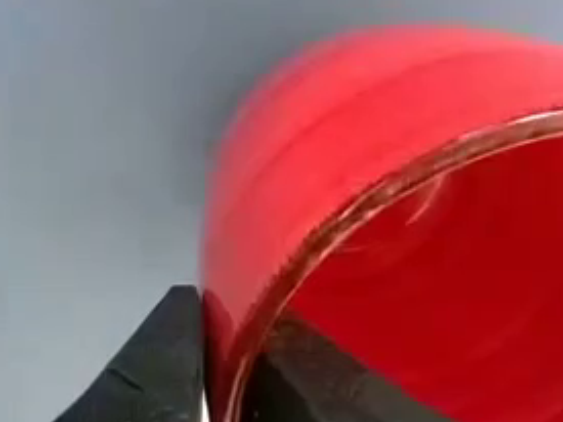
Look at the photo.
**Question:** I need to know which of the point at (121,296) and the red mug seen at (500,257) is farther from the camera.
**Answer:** The point at (121,296)

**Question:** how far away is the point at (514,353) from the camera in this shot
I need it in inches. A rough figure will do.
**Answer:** 6 inches

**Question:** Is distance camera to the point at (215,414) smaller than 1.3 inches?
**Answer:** No

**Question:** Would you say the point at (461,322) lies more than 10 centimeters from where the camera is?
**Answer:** Yes

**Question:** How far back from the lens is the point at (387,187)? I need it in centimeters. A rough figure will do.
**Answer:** 8 centimeters

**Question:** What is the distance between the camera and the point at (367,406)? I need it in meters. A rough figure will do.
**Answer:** 0.07 meters

